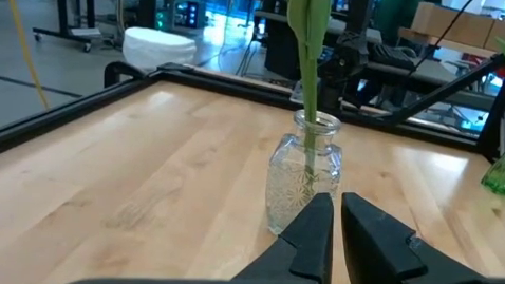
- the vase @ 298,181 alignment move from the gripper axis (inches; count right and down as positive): -0.7, 3.1
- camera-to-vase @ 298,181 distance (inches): 12.7
